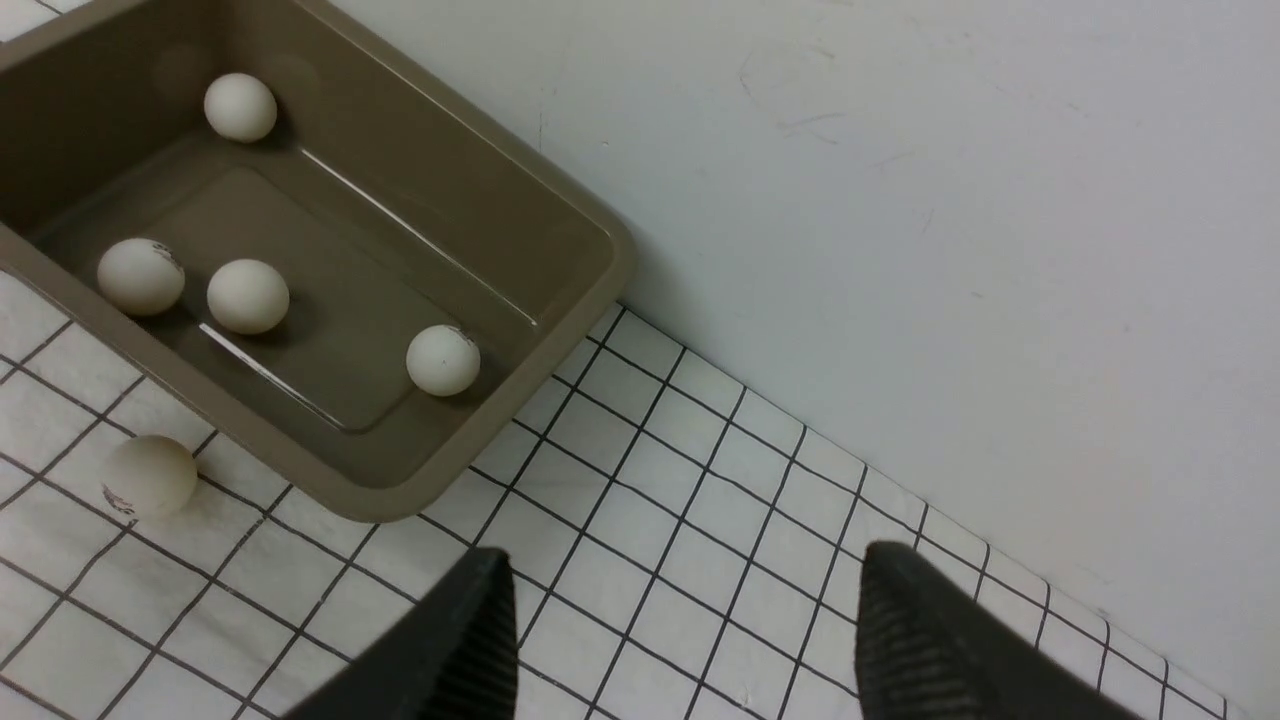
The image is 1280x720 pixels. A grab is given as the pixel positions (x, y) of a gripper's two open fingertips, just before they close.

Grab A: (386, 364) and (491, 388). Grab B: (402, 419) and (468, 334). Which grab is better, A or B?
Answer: B

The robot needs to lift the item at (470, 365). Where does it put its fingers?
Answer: [[389, 422], [487, 335]]

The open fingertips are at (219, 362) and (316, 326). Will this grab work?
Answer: No

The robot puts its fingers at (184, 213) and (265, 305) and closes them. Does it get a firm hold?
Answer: No

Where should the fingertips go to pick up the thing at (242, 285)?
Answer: [[188, 312], [309, 306]]

